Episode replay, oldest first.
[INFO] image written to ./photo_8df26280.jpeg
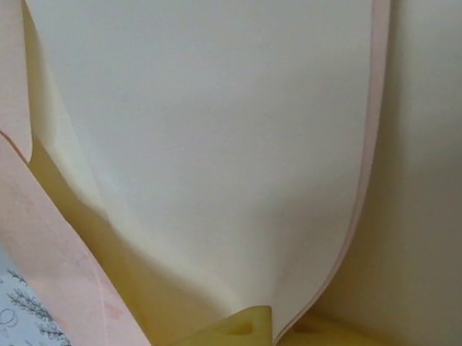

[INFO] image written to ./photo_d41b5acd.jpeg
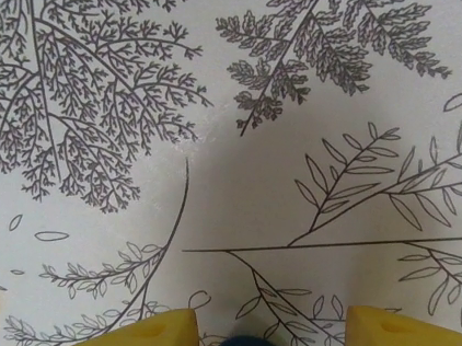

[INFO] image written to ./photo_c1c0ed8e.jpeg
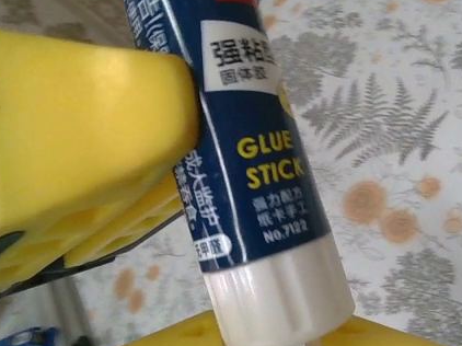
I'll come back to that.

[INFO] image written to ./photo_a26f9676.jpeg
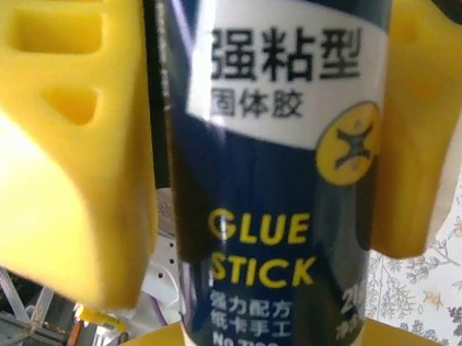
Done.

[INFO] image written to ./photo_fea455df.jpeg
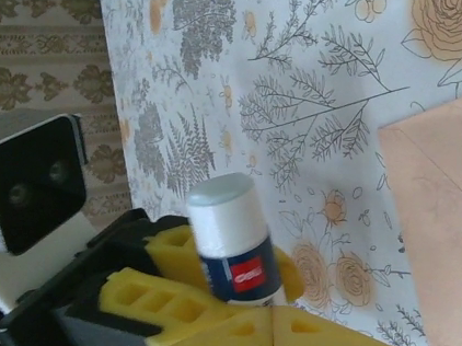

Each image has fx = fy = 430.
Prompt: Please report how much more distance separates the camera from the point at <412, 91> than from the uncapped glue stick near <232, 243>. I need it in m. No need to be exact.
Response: approximately 0.03 m

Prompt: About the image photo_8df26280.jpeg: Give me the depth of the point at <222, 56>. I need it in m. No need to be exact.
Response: approximately 0.08 m

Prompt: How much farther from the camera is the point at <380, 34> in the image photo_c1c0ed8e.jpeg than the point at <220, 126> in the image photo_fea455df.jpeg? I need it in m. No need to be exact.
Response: 0.10 m

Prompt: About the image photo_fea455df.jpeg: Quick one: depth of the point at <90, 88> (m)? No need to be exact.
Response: approximately 0.77 m

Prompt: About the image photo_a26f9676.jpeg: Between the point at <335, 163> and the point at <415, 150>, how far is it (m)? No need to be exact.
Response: approximately 0.01 m

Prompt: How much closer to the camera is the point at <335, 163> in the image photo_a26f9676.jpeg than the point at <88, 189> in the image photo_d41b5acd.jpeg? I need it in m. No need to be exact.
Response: 0.06 m

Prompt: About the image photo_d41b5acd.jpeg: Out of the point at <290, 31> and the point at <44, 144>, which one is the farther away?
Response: the point at <44, 144>

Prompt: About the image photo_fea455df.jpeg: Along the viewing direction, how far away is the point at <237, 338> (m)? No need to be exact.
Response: approximately 0.08 m

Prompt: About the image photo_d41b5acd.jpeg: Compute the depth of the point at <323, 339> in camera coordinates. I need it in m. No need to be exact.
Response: approximately 0.10 m

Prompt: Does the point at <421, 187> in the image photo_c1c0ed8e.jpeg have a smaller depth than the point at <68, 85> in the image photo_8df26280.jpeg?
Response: nope

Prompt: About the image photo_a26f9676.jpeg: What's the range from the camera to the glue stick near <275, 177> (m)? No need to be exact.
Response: approximately 0.04 m

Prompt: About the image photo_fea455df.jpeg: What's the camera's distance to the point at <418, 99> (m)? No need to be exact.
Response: approximately 0.16 m

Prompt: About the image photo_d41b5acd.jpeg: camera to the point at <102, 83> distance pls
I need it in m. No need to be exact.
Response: approximately 0.09 m

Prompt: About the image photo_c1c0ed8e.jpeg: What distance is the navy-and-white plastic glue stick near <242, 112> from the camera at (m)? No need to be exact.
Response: approximately 0.07 m

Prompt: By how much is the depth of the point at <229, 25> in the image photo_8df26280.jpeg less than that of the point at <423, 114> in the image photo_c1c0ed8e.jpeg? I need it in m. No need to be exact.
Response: 0.29 m

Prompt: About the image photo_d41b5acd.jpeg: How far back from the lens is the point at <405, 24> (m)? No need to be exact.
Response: approximately 0.07 m

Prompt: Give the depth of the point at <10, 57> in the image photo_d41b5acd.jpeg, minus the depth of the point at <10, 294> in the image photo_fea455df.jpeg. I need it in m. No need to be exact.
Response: -0.08 m

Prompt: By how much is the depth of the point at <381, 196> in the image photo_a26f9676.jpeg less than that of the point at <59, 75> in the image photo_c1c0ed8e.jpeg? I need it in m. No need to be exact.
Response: 0.02 m

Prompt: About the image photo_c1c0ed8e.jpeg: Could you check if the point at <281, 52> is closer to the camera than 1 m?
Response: yep

